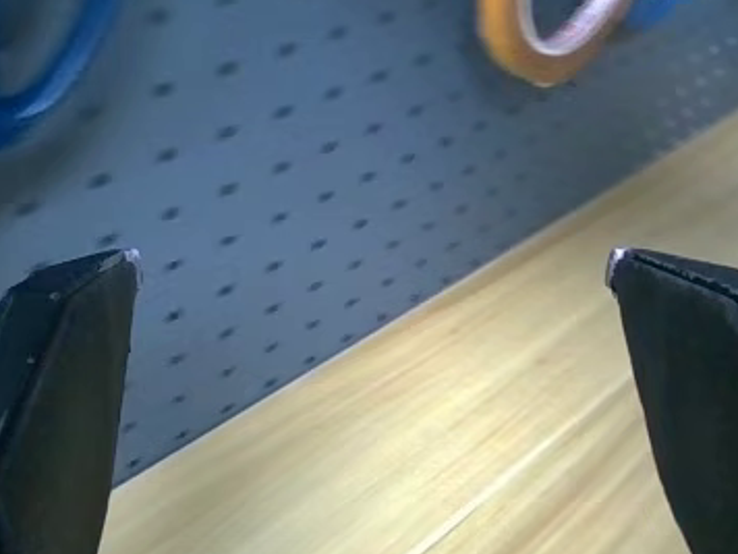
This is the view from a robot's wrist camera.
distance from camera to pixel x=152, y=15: 22cm
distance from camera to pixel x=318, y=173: 32cm
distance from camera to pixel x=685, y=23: 47cm
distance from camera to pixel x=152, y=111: 24cm
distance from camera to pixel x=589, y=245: 49cm
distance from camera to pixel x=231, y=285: 32cm
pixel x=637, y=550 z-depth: 35cm
